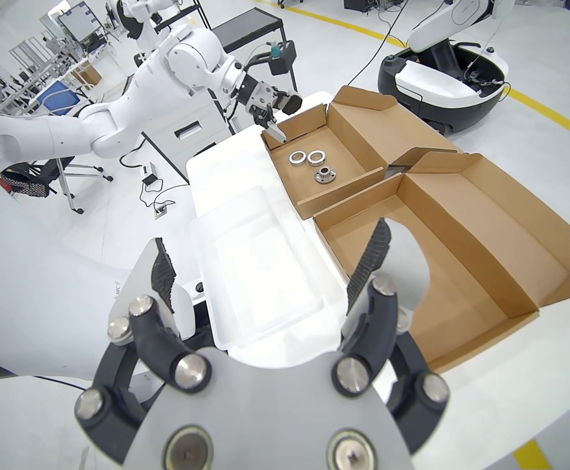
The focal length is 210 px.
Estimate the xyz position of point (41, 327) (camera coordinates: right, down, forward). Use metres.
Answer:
(-0.330, 0.142, 0.277)

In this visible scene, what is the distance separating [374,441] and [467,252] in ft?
1.48

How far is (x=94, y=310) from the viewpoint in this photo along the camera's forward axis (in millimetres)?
352

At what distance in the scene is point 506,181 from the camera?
44.8 centimetres

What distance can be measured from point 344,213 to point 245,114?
834mm

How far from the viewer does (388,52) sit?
2.03m

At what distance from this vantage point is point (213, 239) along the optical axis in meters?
0.59

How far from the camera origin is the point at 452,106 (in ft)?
3.80

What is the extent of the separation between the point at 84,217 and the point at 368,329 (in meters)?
2.95

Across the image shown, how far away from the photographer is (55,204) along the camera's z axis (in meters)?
2.55

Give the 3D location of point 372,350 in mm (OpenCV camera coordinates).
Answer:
(28, 37, 61)

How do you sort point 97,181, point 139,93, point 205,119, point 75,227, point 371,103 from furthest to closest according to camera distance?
point 97,181
point 75,227
point 205,119
point 371,103
point 139,93

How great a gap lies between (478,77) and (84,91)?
535.1 cm

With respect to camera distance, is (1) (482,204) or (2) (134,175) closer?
(1) (482,204)

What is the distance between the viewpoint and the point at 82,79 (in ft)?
11.22

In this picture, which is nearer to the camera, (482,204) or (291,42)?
(291,42)

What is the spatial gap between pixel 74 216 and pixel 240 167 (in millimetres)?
2607

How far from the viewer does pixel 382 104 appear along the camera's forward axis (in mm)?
695

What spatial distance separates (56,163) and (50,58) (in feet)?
11.16

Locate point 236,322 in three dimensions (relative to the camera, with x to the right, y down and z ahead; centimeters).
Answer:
(-8.7, 20.4, 45.5)

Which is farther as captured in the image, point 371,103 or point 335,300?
point 371,103

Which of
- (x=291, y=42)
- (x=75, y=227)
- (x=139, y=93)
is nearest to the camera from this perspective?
(x=291, y=42)

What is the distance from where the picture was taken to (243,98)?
1.478ft
